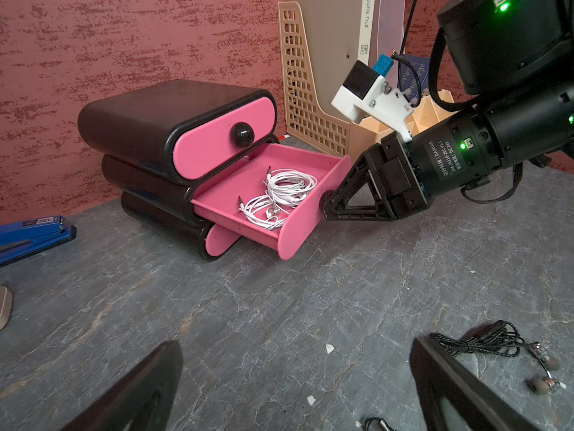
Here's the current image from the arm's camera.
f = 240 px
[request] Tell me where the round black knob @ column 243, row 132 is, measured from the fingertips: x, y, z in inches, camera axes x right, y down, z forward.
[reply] (-2.6, -5.7, 8.1)
